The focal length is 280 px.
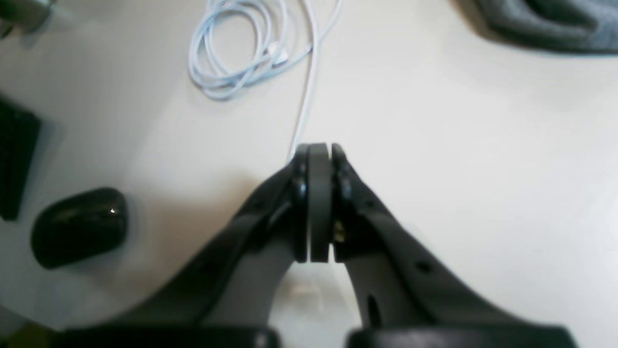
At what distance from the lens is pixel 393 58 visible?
205 mm

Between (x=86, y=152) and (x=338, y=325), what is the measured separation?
31.0cm

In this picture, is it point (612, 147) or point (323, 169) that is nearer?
point (323, 169)

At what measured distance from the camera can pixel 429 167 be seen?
18.3cm

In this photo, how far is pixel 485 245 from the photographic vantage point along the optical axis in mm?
165

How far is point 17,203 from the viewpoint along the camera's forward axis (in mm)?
326

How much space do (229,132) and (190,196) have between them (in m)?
0.066

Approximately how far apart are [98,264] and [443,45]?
1.174ft

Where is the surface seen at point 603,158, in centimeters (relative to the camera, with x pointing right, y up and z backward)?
(16.7, 0.9, -15.0)

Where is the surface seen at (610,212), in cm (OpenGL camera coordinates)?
(16.6, -2.1, -14.5)

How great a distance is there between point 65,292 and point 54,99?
0.734ft

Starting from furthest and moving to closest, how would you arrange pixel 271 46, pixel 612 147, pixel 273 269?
1. pixel 271 46
2. pixel 612 147
3. pixel 273 269

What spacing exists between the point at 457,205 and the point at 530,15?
0.431 ft

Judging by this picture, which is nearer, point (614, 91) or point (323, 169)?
point (323, 169)

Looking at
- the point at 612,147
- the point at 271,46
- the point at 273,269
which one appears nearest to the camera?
the point at 273,269

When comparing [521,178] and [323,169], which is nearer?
[323,169]

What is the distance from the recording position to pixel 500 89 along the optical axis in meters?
0.176

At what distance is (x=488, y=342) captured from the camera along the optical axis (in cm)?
3.7

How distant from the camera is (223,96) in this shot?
24.9cm

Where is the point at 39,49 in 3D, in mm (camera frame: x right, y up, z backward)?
(-348, 160, -364)

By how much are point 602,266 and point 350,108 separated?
0.576ft

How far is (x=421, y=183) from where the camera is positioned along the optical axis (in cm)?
18.3

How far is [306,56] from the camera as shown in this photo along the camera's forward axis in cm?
23.0
